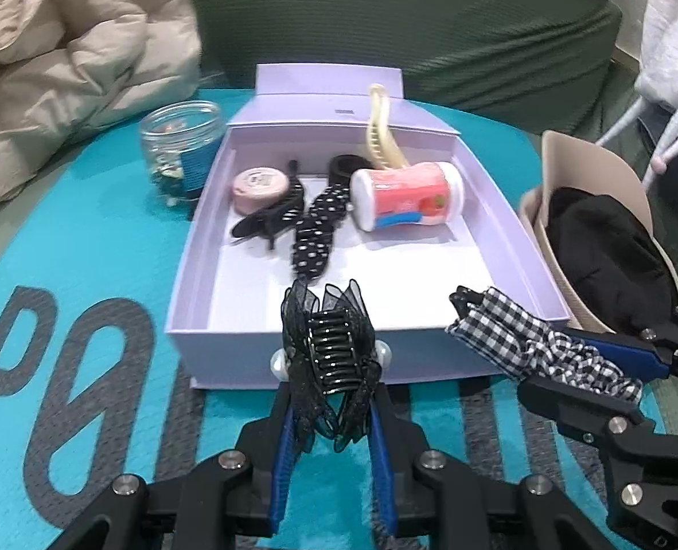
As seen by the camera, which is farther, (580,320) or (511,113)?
(511,113)

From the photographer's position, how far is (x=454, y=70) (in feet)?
1.580

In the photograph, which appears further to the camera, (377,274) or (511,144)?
(511,144)

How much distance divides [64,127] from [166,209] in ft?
0.841

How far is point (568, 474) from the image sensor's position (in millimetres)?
172

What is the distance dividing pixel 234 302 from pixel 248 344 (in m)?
0.080

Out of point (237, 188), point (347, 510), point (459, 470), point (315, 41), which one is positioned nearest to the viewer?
point (459, 470)

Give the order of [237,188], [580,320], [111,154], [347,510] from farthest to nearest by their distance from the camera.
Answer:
[111,154] > [237,188] > [580,320] > [347,510]

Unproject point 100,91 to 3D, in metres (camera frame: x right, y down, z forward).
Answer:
(-0.324, -0.263, 0.357)

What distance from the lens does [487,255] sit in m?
0.271

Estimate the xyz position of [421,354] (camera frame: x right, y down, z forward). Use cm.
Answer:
(4.4, 4.2, 18.3)

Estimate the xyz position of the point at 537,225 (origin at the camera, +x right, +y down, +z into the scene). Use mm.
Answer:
(163, -44, 258)

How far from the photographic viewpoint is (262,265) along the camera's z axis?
0.843 ft

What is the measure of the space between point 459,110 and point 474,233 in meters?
0.352

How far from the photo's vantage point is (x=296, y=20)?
0.426m

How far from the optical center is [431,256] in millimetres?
278

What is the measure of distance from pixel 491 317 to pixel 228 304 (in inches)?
6.70

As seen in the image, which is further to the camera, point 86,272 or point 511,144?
point 511,144

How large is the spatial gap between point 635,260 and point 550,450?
0.171 meters

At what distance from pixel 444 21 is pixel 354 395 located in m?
0.553

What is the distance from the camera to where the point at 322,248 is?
255 mm

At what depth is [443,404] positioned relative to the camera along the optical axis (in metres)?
0.207

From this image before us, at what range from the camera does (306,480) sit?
0.169 metres
